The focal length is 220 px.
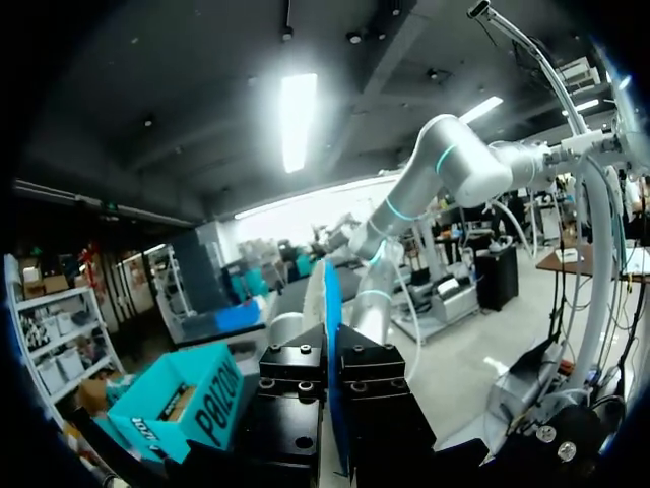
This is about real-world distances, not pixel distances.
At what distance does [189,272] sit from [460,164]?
1989mm

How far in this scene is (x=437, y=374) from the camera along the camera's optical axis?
1205mm

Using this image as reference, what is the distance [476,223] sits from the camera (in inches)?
77.45

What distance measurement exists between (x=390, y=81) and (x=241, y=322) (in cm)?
356.3

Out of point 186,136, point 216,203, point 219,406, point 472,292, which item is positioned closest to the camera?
point 219,406

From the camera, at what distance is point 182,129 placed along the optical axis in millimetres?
2149

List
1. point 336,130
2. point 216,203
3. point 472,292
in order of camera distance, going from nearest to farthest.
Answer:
point 472,292
point 336,130
point 216,203

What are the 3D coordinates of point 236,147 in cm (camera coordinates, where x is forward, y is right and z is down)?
(332.4, -174.4, -186.8)

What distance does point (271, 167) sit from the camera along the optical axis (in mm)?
4620

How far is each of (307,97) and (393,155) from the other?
14.395 ft

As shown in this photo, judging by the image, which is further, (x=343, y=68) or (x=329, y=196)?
(x=329, y=196)

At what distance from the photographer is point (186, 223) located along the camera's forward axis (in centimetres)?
472.7

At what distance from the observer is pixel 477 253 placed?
72.53 inches

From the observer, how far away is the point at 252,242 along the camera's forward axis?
5559mm

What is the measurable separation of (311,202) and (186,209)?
129.61 inches

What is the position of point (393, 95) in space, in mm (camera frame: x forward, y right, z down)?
(2473, 916, -2295)

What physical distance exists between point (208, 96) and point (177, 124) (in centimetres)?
66.5

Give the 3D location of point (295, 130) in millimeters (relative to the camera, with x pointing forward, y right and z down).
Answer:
(2196, -425, -1389)

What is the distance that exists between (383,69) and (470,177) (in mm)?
2513

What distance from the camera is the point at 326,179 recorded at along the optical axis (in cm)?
535.9

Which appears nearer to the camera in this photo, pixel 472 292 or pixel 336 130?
pixel 472 292

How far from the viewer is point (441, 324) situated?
5.669ft

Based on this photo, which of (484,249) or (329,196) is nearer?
(484,249)
